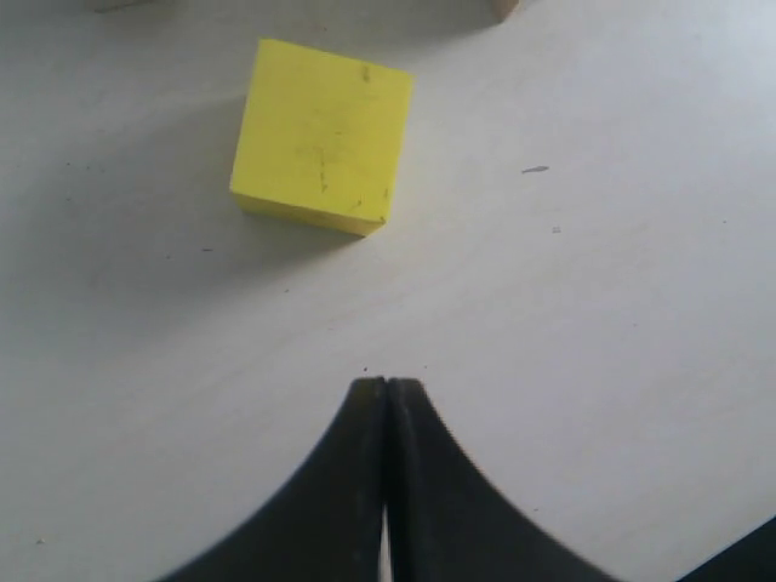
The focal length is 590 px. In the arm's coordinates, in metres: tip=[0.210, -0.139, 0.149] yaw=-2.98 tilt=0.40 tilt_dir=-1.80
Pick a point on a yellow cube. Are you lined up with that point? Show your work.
Yellow cube: at (324, 118)
Spot straight below the gripper: (333, 333)
Gap right in the picture ≈ -0.009 m
Gap up in the picture ≈ 0.089 m
Picture right, in the arm's axes = (cos(yaw), sin(yaw)) = (cos(-2.98), sin(-2.98)) = (-0.987, -0.161)
Picture up, in the arm's axes = (-sin(yaw), cos(yaw)) = (0.161, -0.987)
Move = gap right * picture right + gap up * picture up = -0.009 * (-0.987, -0.161) + 0.089 * (0.161, -0.987) = (0.023, -0.086) m
Target = tip + move = (0.210, -0.139) + (0.023, -0.086) = (0.233, -0.225) m
Length of the move = sqrt(0.023^2 + (-0.086)^2) = 0.089 m
Lined up (within 0.02 m)? 0.089 >= 0.02, so no
